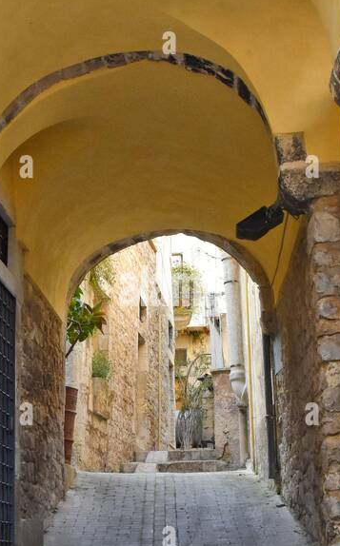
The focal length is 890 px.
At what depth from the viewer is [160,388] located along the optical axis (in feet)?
73.9

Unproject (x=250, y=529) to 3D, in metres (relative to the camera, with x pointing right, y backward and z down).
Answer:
(0.69, -7.47, 2.20)

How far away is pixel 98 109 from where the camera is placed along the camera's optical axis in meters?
6.83

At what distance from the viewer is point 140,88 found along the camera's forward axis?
6613 millimetres

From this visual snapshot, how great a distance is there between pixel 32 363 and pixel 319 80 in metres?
3.79

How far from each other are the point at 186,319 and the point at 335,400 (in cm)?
2510

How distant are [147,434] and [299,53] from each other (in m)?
14.8

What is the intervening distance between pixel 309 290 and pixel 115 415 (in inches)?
391

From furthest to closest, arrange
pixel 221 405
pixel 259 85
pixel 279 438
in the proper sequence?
pixel 221 405
pixel 279 438
pixel 259 85

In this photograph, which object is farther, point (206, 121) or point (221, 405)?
point (221, 405)

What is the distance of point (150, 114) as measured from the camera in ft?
23.1

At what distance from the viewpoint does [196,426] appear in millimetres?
25929

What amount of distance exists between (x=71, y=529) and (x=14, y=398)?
1525 millimetres

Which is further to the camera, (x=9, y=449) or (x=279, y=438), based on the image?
(x=279, y=438)

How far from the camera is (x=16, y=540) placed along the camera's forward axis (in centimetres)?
659

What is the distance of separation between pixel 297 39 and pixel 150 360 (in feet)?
50.3

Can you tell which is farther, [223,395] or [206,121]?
[223,395]

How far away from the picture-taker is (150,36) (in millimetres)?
5906

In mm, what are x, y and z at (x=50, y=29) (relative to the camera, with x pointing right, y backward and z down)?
(-740, -5594, -1498)

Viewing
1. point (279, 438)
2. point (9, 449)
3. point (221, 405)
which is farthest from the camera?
point (221, 405)

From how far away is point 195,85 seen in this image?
254 inches

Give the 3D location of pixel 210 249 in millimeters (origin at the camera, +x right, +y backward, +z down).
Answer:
(1413, -31512, -799)

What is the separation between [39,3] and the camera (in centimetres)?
531
